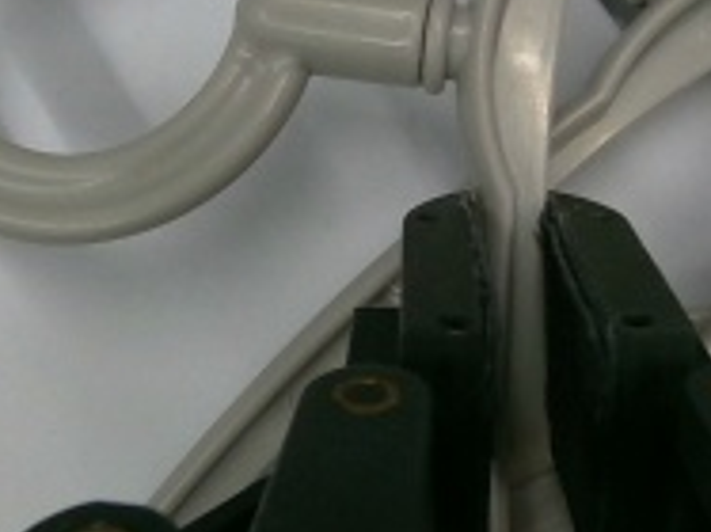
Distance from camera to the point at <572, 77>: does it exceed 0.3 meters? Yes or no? no
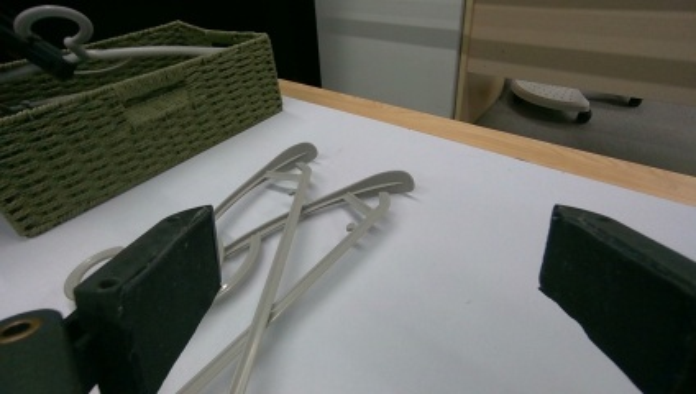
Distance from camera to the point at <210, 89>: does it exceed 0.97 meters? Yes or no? no
